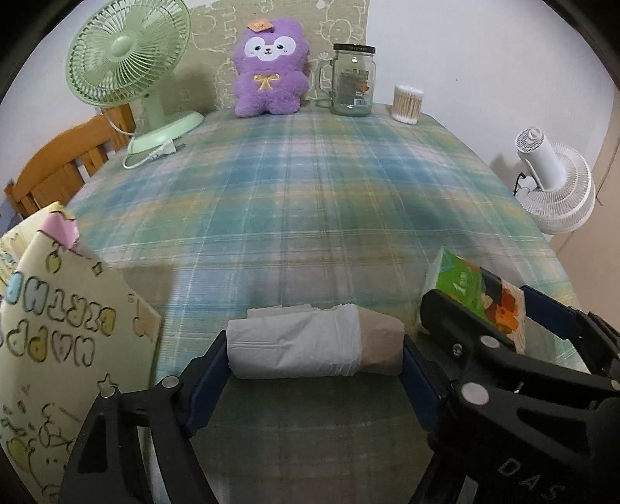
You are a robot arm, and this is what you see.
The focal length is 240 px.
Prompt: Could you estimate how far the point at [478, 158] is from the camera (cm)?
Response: ~28.9cm

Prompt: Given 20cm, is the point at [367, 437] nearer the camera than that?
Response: yes

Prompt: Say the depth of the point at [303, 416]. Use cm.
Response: ~10.0cm

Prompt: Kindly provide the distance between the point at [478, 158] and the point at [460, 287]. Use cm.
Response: ~32.5cm

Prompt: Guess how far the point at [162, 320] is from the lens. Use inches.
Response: ~5.0in

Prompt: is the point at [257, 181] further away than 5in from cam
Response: yes

